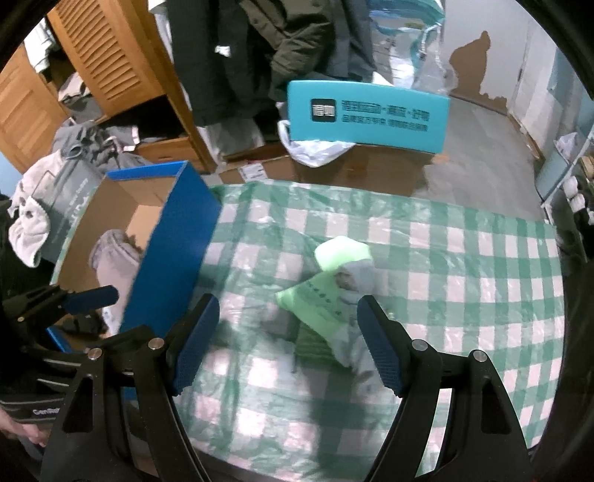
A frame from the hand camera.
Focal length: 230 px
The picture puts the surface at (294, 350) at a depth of 23.6cm.
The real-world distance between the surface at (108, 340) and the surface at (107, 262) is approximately 25.3cm.
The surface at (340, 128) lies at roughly 42.1cm from the camera.
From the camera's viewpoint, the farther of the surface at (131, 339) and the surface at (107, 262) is the surface at (107, 262).
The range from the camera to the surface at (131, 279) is 27.1cm.
